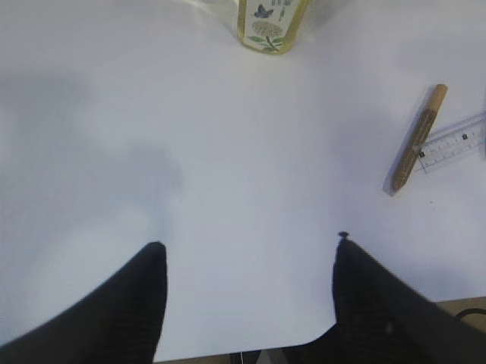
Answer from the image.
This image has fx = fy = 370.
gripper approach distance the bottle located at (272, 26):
26.4 cm
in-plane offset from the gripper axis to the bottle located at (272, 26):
right by 2.3 cm / up by 7.2 cm
